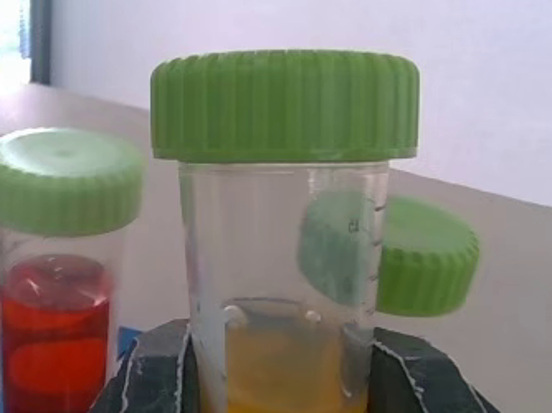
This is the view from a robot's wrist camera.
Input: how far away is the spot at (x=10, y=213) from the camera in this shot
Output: around 13.2 centimeters
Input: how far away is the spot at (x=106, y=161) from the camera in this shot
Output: around 14.5 centimeters
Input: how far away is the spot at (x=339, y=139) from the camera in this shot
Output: around 7.1 centimeters
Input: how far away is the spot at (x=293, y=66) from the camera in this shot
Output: around 6.8 centimeters
